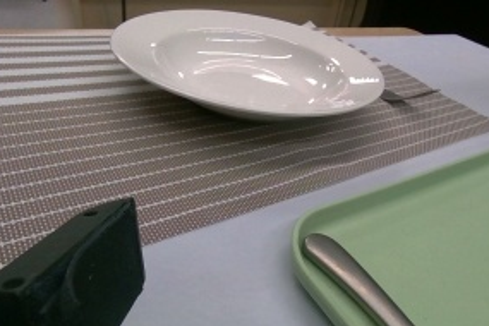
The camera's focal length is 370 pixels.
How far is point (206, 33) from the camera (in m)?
0.338
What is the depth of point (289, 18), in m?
1.775
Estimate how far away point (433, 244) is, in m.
0.206
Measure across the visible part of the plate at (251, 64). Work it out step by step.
Real size ≈ 19.6 cm
Edges: (112, 44), (381, 89)
Size in the image = √((381 - 112)² + (89 - 44)²) = 273 px
